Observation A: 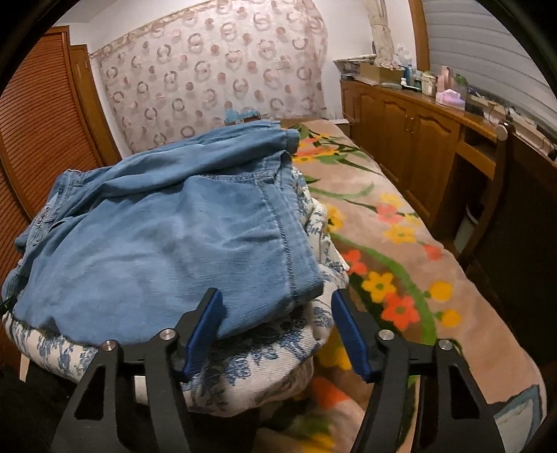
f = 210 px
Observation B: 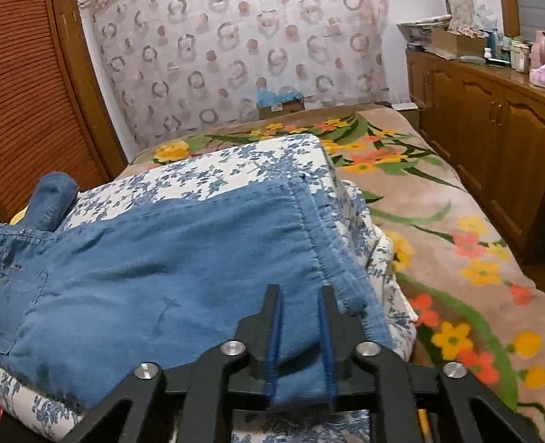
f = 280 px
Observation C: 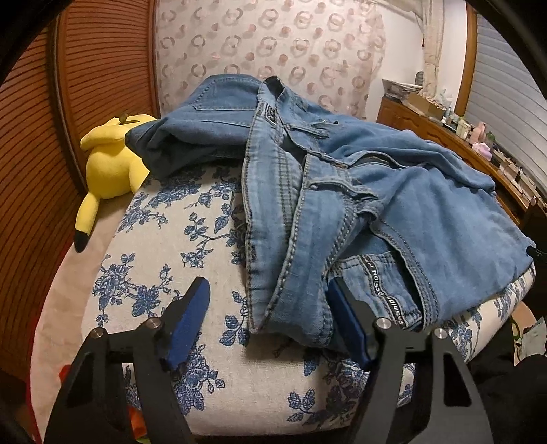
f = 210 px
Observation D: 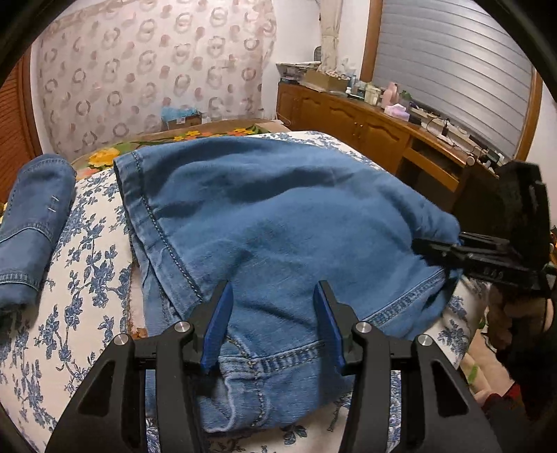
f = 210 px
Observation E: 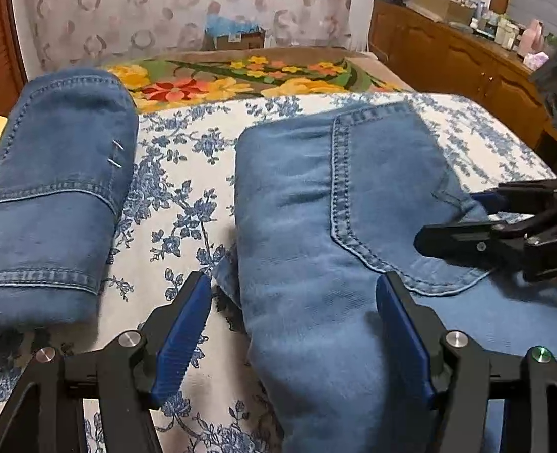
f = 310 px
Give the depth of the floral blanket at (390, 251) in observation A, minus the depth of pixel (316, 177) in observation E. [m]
0.222 m
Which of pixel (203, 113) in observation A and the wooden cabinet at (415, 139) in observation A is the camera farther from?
Pixel (203, 113) in observation A
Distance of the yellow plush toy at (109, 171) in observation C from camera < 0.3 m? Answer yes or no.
No
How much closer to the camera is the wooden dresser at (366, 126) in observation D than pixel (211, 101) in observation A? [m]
0.517 m
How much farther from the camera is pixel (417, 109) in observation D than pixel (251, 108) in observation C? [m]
0.846 m
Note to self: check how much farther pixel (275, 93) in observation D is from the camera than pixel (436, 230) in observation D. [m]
1.679 m
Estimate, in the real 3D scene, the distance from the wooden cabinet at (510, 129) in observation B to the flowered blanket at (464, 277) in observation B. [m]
0.902 m
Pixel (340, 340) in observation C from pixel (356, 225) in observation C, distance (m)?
0.067 m
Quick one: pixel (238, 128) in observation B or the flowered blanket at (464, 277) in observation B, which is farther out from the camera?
Pixel (238, 128) in observation B
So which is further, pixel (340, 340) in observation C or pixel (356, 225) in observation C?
Pixel (356, 225) in observation C
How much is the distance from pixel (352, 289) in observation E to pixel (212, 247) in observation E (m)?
0.116 m
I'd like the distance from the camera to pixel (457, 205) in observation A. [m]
0.879 m
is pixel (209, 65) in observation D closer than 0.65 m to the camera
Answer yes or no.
No
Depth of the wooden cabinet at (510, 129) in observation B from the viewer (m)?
0.843 m
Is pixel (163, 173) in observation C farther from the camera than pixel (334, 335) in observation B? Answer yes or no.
Yes
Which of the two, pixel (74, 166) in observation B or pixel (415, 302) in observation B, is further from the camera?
Pixel (74, 166) in observation B
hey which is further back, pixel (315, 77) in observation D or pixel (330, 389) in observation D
Pixel (315, 77) in observation D
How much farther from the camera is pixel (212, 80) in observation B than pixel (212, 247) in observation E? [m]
1.755 m
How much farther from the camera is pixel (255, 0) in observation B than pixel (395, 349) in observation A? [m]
1.546 m
